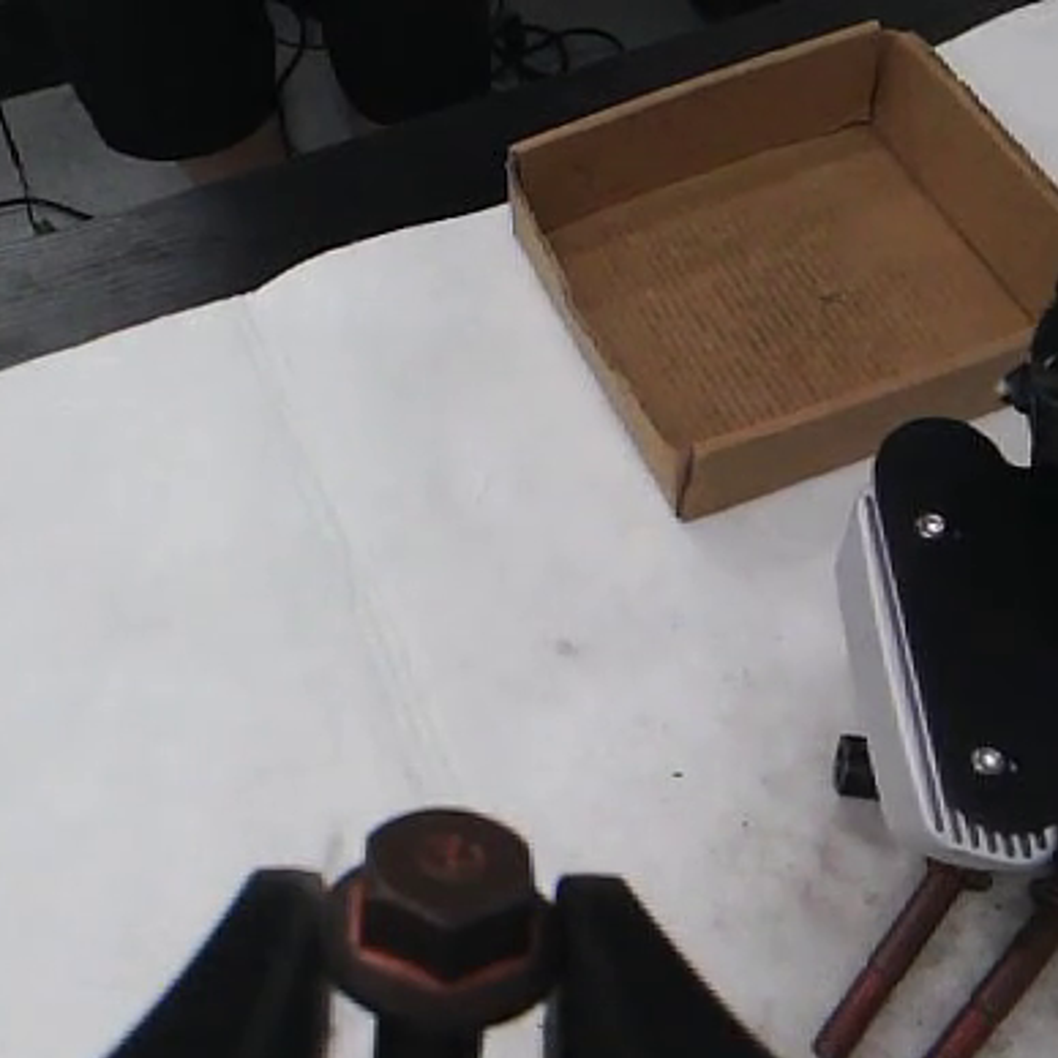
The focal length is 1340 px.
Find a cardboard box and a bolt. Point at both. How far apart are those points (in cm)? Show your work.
Cardboard box: pixel (792, 260), depth ≈ 50.1 cm
Bolt: pixel (437, 925), depth ≈ 10.2 cm
Gap across the image ≈ 20.5 cm
Depth gap = 50.1 - 10.2 = 39.9 cm
Total distance = √(gap across the image² + depth gap²) = √(20.5² + 39.9²) = 44.9 cm
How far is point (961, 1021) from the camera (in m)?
0.353
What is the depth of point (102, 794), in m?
0.414
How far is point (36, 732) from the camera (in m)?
0.427
